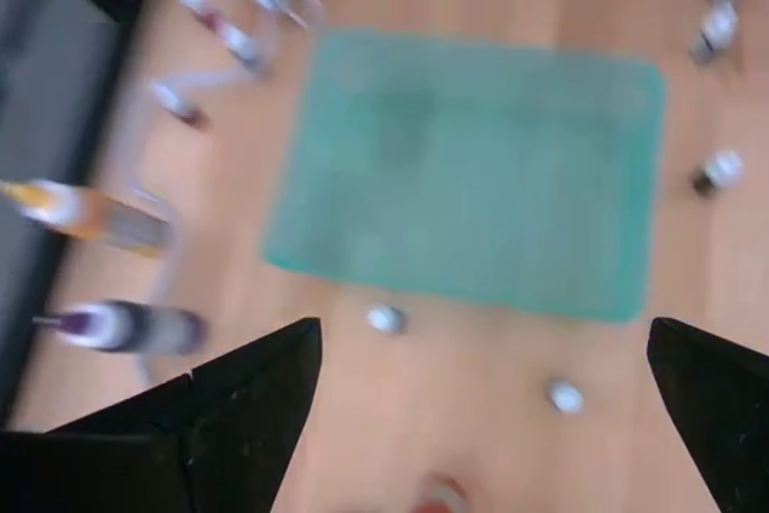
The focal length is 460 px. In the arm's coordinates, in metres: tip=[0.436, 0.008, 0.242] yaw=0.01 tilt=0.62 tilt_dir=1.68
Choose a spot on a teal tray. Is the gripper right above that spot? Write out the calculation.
Teal tray: at (466, 193)
Where the gripper would land: (486, 373)
Offset right in the image ~ -0.014 m
Offset up in the image ~ 0.143 m
Image right, in the arm's axes = (cos(yaw), sin(yaw)) = (cos(0.01), sin(0.01)) = (1.000, 0.010)
Image up, in the arm's axes = (-sin(yaw), cos(yaw)) = (-0.010, 1.000)
Move = offset right * image right + offset up * image up = -0.014 * (1.000, 0.010) + 0.143 * (-0.010, 1.000) = (-0.015, 0.143) m
Goal = tip + move = (0.436, 0.008) + (-0.015, 0.143) = (0.421, 0.151) m
Distance to move = sqrt((-0.015)**2 + 0.143**2) = 0.144 m
Lined up (within 0.02 m)? 0.144 >= 0.02, so no
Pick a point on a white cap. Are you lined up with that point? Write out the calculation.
White cap: at (722, 168)
Where the gripper would land: (486, 373)
Offset right in the image ~ 0.172 m
Offset up in the image ~ 0.140 m
Image right, in the arm's axes = (cos(yaw), sin(yaw)) = (cos(0.01), sin(0.01)) = (1.000, 0.010)
Image up, in the arm's axes = (-sin(yaw), cos(yaw)) = (-0.010, 1.000)
Move = offset right * image right + offset up * image up = 0.172 * (1.000, 0.010) + 0.140 * (-0.010, 1.000) = (0.171, 0.142) m
Goal = tip + move = (0.436, 0.008) + (0.171, 0.142) = (0.607, 0.150) m
Distance to move = sqrt(0.171**2 + 0.142**2) = 0.222 m
Lined up (within 0.02 m)? 0.222 >= 0.02, so no
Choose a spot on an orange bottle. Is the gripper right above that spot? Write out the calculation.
Orange bottle: at (77, 211)
Where the gripper would land: (486, 373)
Offset right in the image ~ -0.271 m
Offset up in the image ~ 0.103 m
Image right, in the arm's axes = (cos(yaw), sin(yaw)) = (cos(0.01), sin(0.01)) = (1.000, 0.010)
Image up, in the arm's axes = (-sin(yaw), cos(yaw)) = (-0.010, 1.000)
Move = offset right * image right + offset up * image up = -0.271 * (1.000, 0.010) + 0.103 * (-0.010, 1.000) = (-0.272, 0.100) m
Goal = tip + move = (0.436, 0.008) + (-0.272, 0.100) = (0.164, 0.108) m
Distance to move = sqrt((-0.272)**2 + 0.100**2) = 0.290 m
Lined up (within 0.02 m)? 0.290 >= 0.02, so no
